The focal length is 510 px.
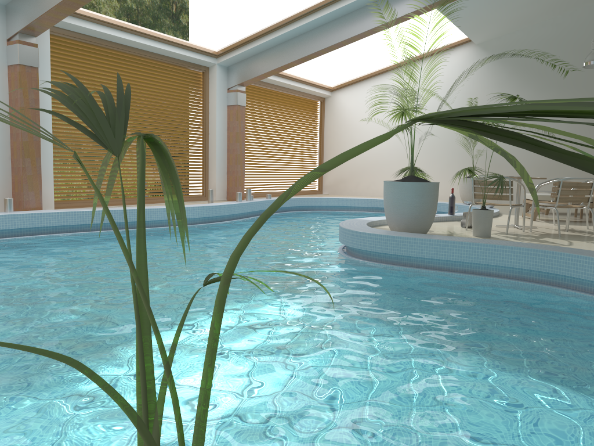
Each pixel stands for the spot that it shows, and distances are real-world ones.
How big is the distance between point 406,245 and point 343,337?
8.23 feet

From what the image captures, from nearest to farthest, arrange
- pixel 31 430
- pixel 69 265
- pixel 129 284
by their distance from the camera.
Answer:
pixel 31 430 → pixel 129 284 → pixel 69 265

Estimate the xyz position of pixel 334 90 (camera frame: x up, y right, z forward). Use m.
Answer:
(4.08, 1.17, 15.82)

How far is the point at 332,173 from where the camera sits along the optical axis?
635 inches

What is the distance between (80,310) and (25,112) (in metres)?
5.22

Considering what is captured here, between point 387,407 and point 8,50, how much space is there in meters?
7.81

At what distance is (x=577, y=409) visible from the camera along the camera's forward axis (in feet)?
7.38

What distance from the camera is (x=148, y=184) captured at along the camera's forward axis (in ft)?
35.0

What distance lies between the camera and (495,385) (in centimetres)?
248

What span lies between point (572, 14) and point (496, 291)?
35.5 feet

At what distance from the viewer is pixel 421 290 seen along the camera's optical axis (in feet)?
14.6

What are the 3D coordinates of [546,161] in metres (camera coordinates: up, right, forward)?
(1.55, 6.25, 12.88)

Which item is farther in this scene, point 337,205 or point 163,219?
point 337,205

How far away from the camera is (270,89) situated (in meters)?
14.0

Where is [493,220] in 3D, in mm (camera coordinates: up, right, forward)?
(43, 3229, 8460)

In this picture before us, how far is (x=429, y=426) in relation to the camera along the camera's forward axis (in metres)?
2.07

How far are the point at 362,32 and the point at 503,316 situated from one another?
7627 millimetres

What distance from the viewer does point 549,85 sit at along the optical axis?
41.7ft

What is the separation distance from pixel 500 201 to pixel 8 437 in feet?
43.8

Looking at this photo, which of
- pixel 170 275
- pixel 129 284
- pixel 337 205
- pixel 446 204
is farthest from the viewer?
pixel 337 205

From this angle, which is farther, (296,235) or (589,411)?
(296,235)

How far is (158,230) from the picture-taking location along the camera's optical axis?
8.21 metres

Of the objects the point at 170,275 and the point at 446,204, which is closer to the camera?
the point at 170,275
